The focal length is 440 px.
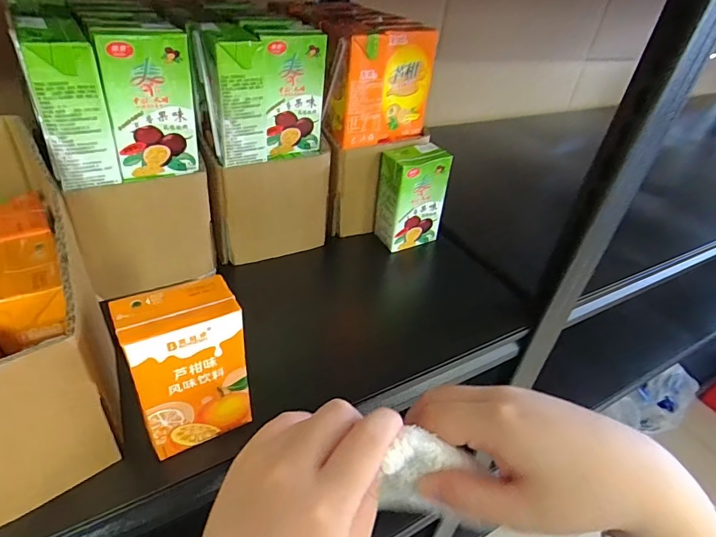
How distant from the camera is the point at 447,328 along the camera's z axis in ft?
1.887

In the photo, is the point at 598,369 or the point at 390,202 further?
the point at 598,369

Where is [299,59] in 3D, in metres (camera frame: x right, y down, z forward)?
(-0.053, -0.188, 0.400)

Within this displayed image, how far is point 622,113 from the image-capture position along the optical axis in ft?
1.131

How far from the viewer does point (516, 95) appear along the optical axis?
4.350 ft

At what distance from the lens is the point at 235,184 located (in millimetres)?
413

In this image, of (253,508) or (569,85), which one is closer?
(253,508)

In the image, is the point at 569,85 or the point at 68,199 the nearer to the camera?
the point at 68,199

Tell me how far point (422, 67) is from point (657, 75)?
22.8 cm

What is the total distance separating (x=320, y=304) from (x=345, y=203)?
0.184 meters

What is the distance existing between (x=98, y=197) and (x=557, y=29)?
1193 millimetres

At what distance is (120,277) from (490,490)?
0.346 meters

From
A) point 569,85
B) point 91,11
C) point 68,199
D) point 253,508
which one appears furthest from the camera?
point 569,85

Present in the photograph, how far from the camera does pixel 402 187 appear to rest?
1.508 ft

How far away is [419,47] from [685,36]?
23.8 cm

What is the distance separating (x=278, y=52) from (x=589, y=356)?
958 mm

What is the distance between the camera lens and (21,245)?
0.909 ft

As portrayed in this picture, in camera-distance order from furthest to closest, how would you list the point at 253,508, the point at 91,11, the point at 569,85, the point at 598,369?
the point at 569,85, the point at 598,369, the point at 91,11, the point at 253,508

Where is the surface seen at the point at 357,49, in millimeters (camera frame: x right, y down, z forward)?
(-1, -200, 407)

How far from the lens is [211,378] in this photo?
0.263 metres

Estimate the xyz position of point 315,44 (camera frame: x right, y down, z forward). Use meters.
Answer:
(-0.038, -0.201, 0.398)

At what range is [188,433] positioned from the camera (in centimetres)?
27.9

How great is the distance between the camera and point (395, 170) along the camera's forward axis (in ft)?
1.507
